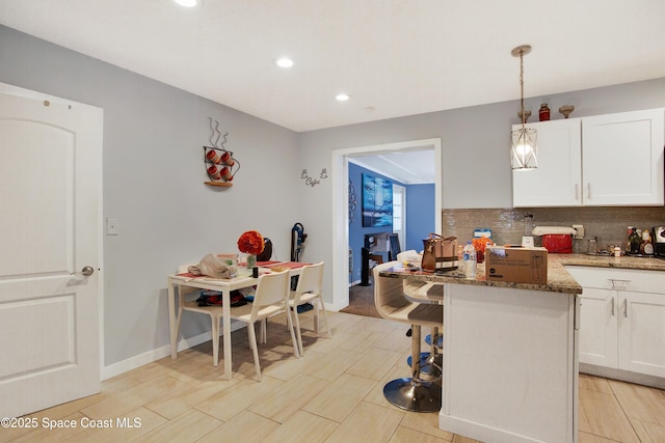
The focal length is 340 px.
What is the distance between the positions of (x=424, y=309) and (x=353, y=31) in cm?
195

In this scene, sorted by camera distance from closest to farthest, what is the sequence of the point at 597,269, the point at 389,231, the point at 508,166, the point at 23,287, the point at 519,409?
1. the point at 519,409
2. the point at 23,287
3. the point at 597,269
4. the point at 508,166
5. the point at 389,231

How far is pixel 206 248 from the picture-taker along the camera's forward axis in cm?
349

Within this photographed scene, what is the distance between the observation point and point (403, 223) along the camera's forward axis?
32.3ft

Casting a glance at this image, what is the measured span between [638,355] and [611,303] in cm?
40

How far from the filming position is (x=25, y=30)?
2.24m

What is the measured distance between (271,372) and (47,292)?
1676mm

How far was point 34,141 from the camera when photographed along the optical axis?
2.21 metres

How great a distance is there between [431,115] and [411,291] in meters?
2.26

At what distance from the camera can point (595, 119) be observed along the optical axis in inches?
116

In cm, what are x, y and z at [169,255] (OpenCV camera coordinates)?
(-151, 32, 315)

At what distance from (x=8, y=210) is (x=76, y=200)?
14.1 inches

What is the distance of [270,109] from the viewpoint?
151 inches

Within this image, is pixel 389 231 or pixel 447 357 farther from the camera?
pixel 389 231

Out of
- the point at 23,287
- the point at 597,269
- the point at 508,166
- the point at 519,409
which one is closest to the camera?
the point at 519,409

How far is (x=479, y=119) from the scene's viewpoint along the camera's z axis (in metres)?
3.65

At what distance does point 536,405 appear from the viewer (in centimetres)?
176

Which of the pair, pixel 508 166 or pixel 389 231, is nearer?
pixel 508 166

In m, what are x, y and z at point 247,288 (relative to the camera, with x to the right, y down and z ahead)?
(-0.87, 0.69, 3.48)

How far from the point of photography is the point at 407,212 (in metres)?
9.95

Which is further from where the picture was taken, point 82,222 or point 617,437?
point 82,222

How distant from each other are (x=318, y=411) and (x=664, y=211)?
3.36 m

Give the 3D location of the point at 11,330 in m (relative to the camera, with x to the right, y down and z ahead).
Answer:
(-2.00, 0.68, 2.12)
